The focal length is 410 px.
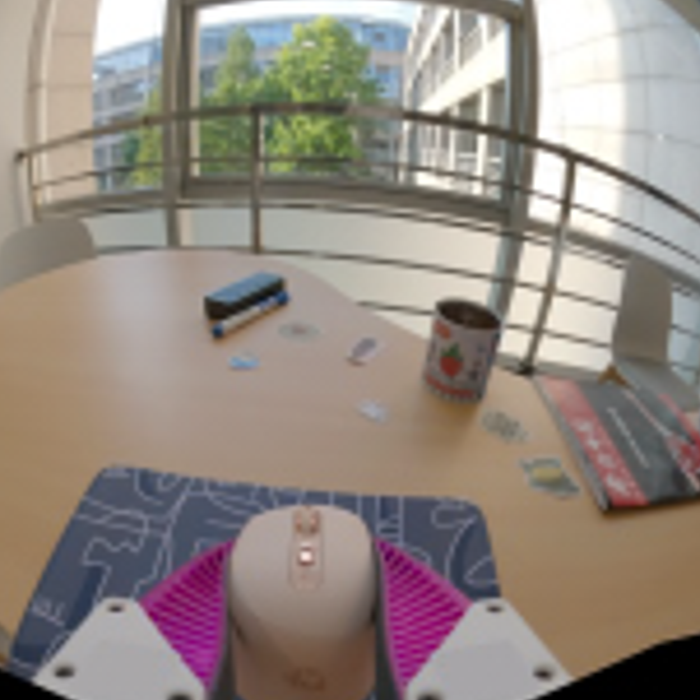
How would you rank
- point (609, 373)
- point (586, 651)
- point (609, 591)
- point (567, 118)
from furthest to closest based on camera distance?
point (567, 118), point (609, 373), point (609, 591), point (586, 651)

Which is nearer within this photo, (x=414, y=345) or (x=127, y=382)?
(x=127, y=382)

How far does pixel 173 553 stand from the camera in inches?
8.89

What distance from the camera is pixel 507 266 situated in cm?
170.6

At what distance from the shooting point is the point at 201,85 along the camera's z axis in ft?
4.77

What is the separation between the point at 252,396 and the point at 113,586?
230 millimetres

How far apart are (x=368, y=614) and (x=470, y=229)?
1.74 meters

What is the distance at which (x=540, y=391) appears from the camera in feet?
1.47

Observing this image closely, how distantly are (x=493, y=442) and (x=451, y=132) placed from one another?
1.53 m

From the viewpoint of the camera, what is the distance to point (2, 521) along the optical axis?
0.682ft

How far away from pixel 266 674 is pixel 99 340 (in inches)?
19.38

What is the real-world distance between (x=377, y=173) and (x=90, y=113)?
4.919 ft

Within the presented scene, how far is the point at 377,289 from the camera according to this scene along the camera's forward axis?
1.82 meters

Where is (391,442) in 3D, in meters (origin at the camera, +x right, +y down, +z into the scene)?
(0.038, 0.081, 0.353)

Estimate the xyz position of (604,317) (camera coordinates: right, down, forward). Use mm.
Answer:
(1301, -198, 1753)

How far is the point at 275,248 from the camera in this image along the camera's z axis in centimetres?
174.2

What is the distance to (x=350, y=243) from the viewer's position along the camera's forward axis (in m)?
1.73

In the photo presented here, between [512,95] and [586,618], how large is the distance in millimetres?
1818

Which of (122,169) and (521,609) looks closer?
(521,609)

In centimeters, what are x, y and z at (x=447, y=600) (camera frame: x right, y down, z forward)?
(3.0, 7.1, 9.9)

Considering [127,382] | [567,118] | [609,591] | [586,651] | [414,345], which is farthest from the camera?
[567,118]

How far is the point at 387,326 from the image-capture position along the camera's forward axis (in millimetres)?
557

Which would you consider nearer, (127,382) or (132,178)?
(127,382)
